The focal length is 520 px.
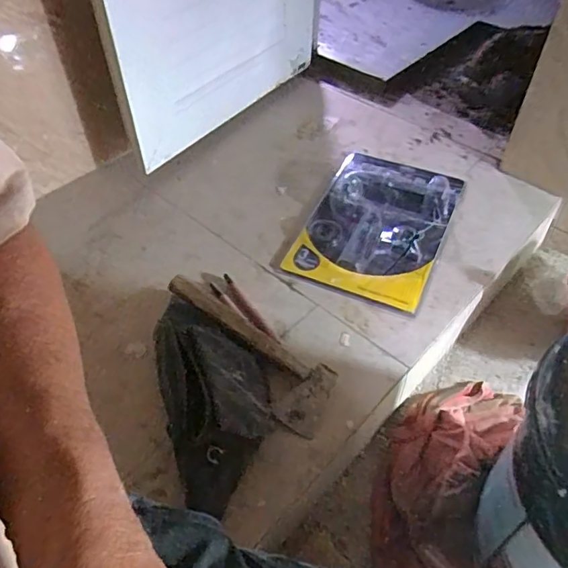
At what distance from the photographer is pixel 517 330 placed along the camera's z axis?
1.055m

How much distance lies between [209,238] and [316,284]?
0.796 ft

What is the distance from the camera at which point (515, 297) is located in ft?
3.644

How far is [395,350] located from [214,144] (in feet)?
2.302

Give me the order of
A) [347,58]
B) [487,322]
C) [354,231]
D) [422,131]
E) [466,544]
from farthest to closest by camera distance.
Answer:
[347,58], [422,131], [487,322], [354,231], [466,544]

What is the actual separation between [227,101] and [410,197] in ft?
1.557

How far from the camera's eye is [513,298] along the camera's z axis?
1111 mm

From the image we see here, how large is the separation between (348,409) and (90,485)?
604mm

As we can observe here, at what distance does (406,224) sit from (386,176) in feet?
0.414

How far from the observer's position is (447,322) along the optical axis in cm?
89.3

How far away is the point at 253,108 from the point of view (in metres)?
1.311

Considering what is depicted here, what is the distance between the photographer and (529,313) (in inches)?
42.17

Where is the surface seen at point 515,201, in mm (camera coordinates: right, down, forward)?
(504, -179, 1125)

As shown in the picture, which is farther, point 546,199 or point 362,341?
point 546,199

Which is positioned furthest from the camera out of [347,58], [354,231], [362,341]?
[347,58]

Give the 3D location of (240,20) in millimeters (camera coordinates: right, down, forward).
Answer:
(-96, -577, 1131)

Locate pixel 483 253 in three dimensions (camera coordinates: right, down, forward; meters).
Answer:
(0.394, -0.060, 1.022)

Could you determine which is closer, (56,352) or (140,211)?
(56,352)

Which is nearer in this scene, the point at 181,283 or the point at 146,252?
the point at 181,283

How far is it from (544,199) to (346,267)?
0.498 m

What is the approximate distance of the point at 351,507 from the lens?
32.26 inches

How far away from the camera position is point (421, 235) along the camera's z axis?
1006 mm

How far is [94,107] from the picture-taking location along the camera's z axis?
1.082 meters
